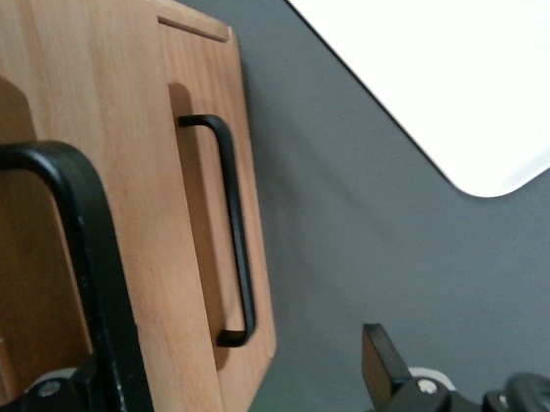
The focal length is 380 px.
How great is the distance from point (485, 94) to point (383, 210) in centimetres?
12.6

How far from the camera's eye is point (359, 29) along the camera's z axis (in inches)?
12.40

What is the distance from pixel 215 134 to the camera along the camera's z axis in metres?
0.242

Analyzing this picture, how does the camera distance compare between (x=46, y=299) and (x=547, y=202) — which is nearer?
(x=46, y=299)

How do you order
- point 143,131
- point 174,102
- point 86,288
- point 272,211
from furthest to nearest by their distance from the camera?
point 272,211
point 174,102
point 143,131
point 86,288

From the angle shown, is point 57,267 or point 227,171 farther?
point 227,171

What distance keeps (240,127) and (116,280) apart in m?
0.241

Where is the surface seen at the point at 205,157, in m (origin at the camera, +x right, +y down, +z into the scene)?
(-0.050, -0.035, 0.271)

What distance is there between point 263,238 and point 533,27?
11.39 inches

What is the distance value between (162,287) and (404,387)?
146 mm

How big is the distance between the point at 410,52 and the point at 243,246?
0.208 m

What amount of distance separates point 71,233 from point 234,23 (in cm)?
29.6

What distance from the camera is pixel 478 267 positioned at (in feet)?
1.120

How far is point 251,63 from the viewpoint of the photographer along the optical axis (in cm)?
35.4

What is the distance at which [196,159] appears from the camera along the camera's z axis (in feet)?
0.857

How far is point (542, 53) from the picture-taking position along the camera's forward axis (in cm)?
28.2

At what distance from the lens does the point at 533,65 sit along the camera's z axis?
0.938ft

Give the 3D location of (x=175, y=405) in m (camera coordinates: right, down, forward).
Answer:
(-0.057, 0.115, 0.219)

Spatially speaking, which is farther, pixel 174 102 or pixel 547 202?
pixel 547 202

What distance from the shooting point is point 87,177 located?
118 mm

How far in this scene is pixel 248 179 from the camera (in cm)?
36.4

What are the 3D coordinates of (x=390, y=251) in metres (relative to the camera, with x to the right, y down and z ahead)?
(0.110, 0.043, 0.362)

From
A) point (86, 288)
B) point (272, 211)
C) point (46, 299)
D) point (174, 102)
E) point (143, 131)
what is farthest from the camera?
point (272, 211)
